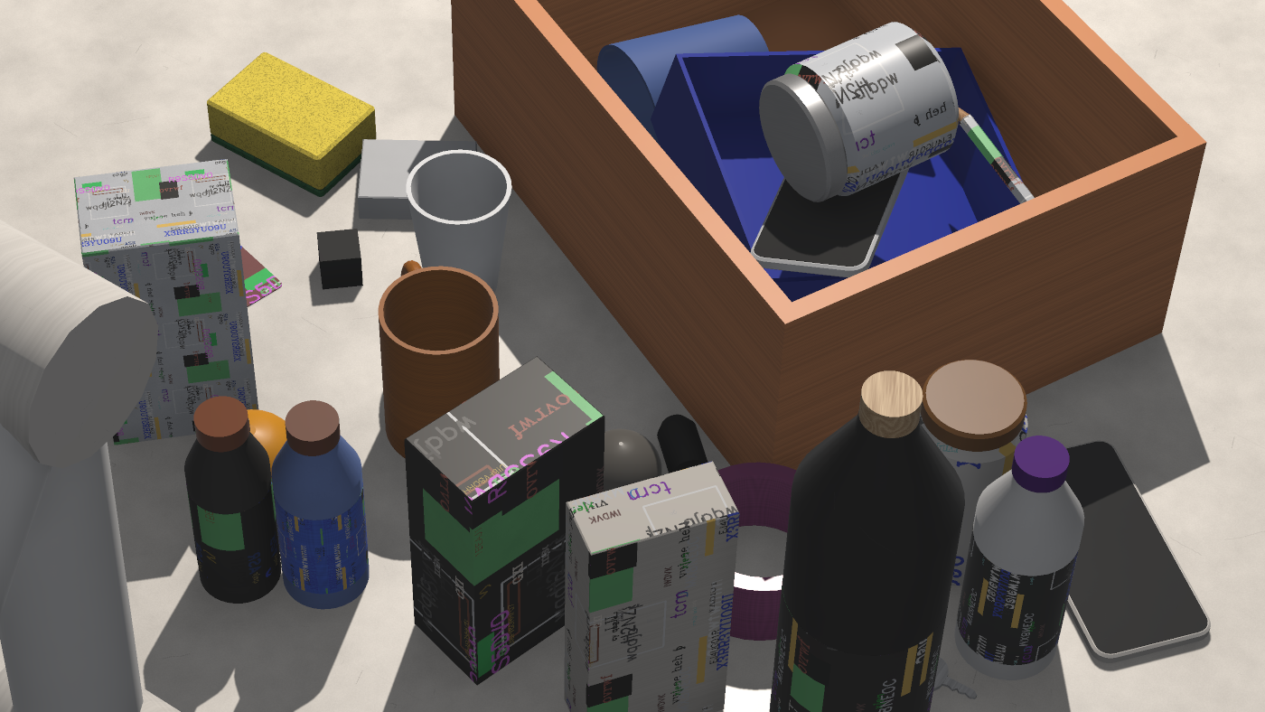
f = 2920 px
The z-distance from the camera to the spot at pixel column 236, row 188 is 194 centimeters.
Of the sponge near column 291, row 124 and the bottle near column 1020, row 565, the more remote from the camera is the sponge.
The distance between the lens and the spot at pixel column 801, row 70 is 175 centimeters.
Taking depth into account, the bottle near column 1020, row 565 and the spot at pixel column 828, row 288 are 19 centimeters apart.
